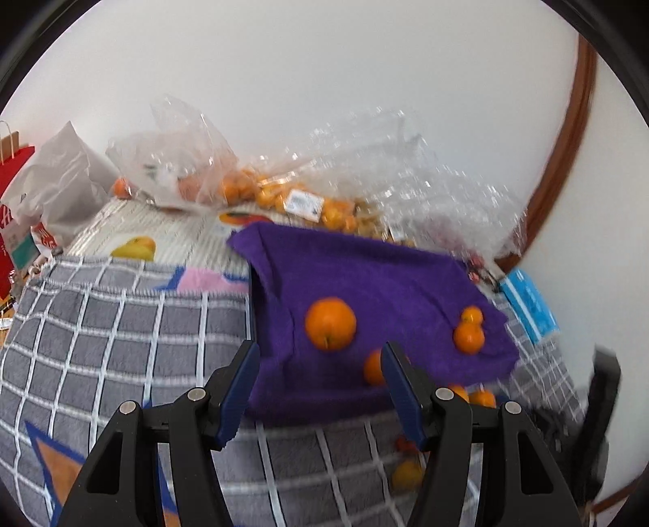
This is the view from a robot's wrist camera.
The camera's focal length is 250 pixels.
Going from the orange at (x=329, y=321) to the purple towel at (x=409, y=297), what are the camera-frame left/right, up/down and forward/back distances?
108 millimeters right / 11 millimeters up / 117 millimeters forward

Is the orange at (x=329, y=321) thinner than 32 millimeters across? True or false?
false

